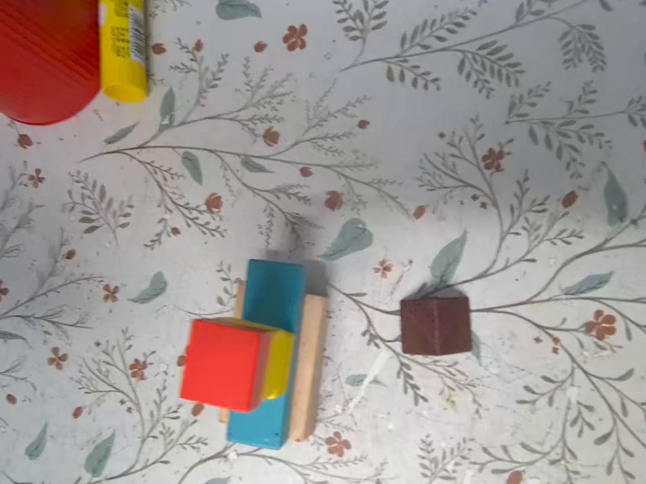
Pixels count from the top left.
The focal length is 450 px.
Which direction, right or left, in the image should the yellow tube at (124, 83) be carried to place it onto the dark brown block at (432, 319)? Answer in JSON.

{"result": "right"}

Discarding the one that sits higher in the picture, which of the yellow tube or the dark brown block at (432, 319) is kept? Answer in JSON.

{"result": "the dark brown block"}

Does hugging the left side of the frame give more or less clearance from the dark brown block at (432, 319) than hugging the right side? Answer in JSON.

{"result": "more"}

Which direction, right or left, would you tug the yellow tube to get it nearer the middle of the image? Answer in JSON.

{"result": "right"}

